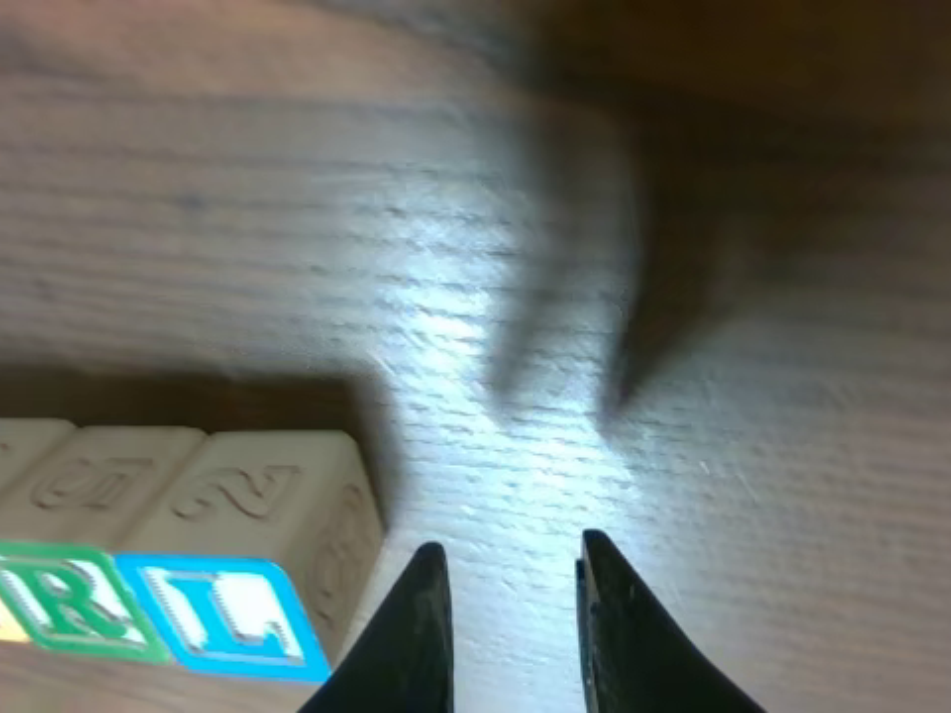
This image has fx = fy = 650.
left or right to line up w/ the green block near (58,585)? left
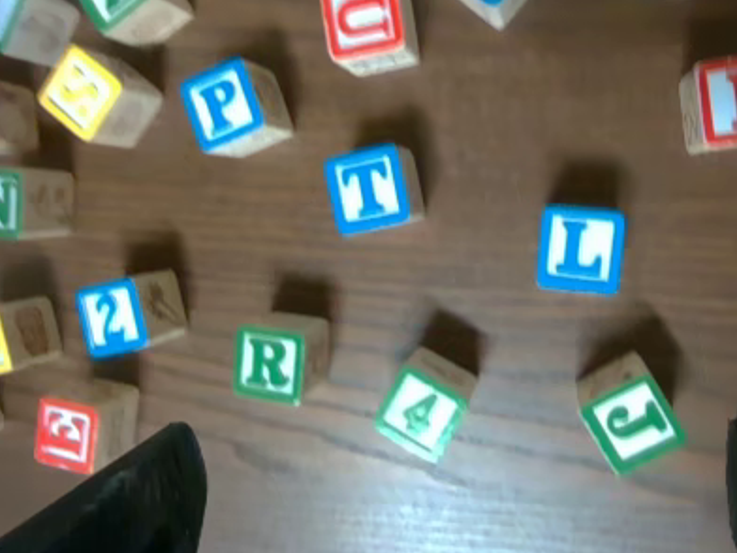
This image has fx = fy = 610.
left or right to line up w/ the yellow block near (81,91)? left
